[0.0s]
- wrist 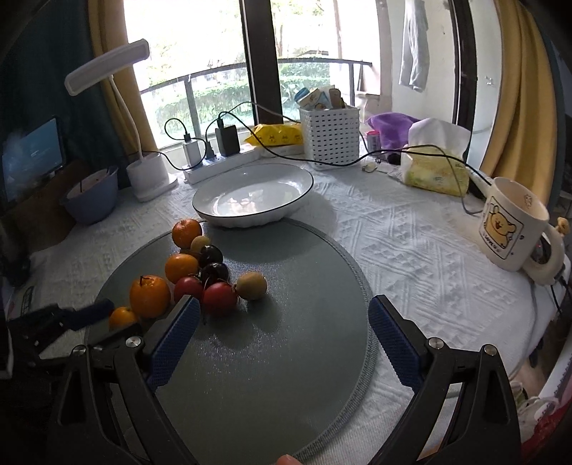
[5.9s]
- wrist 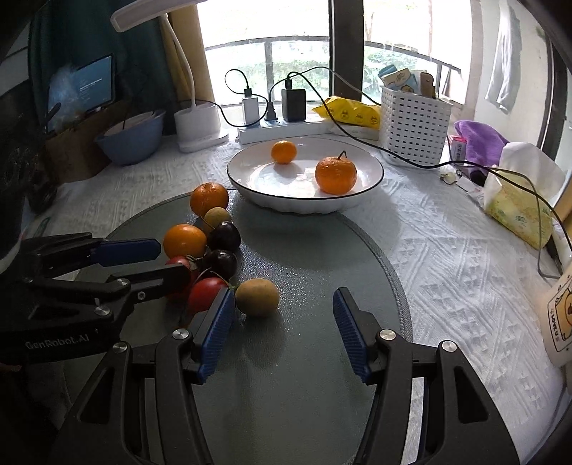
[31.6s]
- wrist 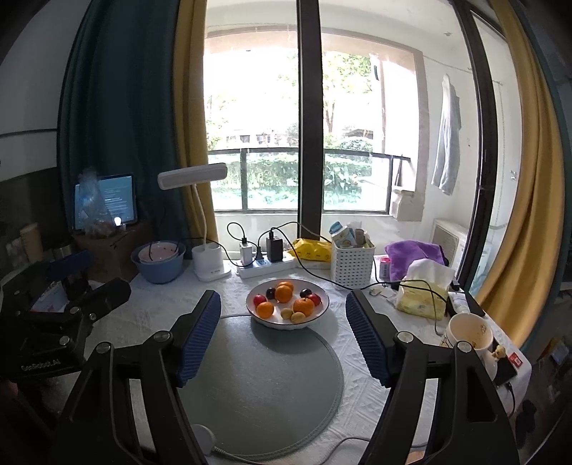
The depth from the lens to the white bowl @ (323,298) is 469 mm.
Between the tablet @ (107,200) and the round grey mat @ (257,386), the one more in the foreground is the round grey mat.
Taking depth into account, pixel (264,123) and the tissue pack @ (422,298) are 1918 mm apart.
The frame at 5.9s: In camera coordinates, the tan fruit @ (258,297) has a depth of 125 mm.
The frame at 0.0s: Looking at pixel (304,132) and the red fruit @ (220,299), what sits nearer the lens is the red fruit @ (220,299).
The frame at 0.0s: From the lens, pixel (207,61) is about 1370 mm away.
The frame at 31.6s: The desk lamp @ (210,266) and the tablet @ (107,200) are 429 mm apart.
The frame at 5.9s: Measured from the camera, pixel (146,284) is 102 mm away.
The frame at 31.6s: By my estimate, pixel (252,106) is 1776 mm from the camera.
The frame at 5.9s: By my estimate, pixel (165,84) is 360 mm from the camera.
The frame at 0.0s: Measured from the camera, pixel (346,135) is 361 mm away.
